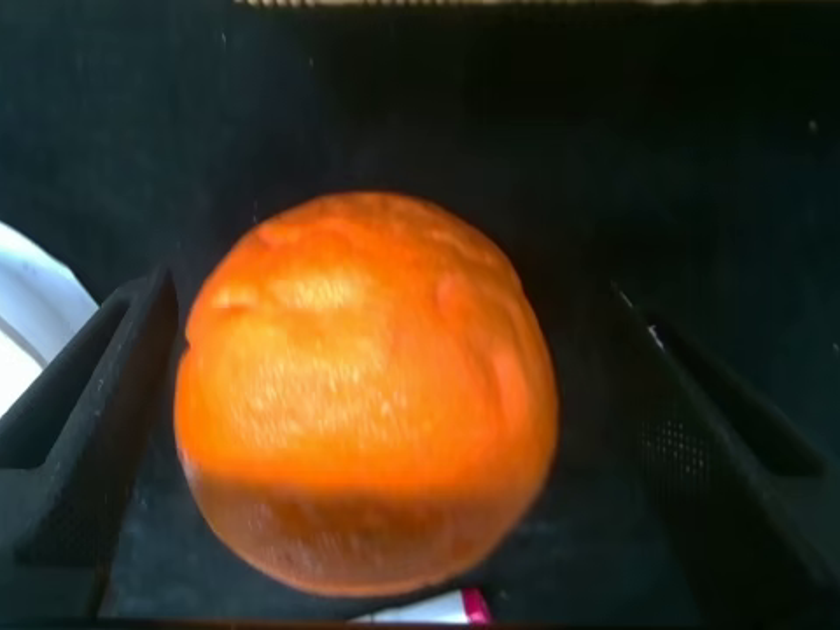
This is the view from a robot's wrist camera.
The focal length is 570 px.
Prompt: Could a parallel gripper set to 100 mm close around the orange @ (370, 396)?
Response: Yes.

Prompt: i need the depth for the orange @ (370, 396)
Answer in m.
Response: Approx. 0.078 m.

